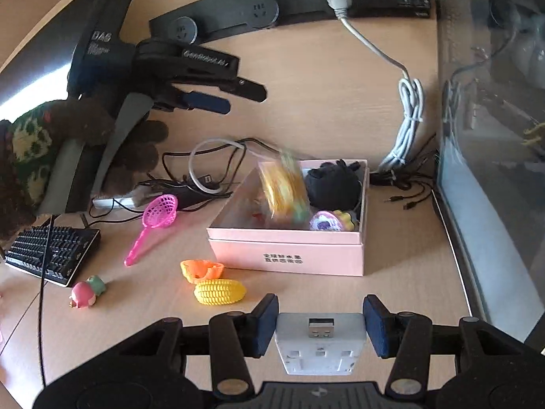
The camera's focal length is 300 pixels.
Q: If the robot turned its wrist camera as little as possible so that the computer case located at 533,192 ended up dead centre, would it turn right or left?
A: right
Q: In an upside-down mirrored copy of this picture, flipped only top to bottom, which half holds the part of the computer case located at 533,192: right or left?
A: right
